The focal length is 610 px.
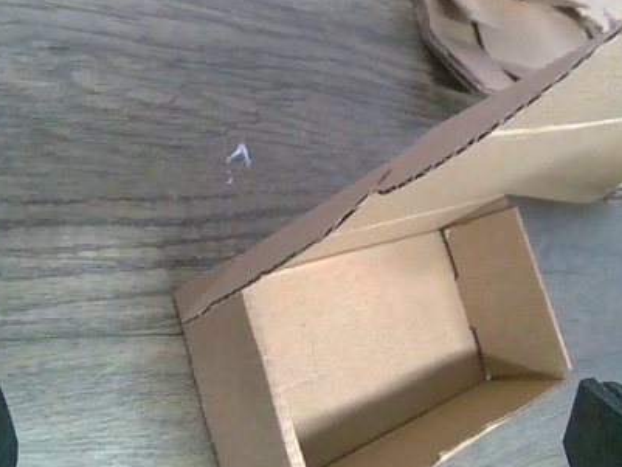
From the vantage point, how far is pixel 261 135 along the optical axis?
0.30 meters

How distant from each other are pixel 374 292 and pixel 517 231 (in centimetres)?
8.3

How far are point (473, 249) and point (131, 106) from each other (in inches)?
7.95

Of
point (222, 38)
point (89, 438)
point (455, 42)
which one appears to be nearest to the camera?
point (89, 438)

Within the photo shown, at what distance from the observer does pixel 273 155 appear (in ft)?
0.99

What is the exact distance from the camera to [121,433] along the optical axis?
0.733 feet

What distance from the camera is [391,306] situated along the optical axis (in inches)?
12.76

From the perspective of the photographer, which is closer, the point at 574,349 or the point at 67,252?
the point at 67,252

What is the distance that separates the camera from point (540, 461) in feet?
1.21

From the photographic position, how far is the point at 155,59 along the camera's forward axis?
0.27 meters

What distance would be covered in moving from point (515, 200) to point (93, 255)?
11.68 inches

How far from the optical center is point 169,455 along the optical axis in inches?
9.16

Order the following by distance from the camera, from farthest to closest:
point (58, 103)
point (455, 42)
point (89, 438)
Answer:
point (455, 42) → point (58, 103) → point (89, 438)

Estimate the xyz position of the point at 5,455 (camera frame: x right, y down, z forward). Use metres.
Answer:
(-0.048, 0.035, 0.095)

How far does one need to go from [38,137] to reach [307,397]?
159 millimetres

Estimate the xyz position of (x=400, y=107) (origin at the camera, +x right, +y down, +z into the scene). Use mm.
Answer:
(55, -78, 374)

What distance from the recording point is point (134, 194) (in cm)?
24.9

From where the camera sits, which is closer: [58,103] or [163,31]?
[58,103]

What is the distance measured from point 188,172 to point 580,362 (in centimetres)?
30.6

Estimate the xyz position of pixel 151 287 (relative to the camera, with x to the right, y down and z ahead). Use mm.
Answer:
(-65, 22, 244)

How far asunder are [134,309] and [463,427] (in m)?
0.15

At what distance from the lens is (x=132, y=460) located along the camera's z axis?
223 mm

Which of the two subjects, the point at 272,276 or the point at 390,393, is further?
the point at 390,393
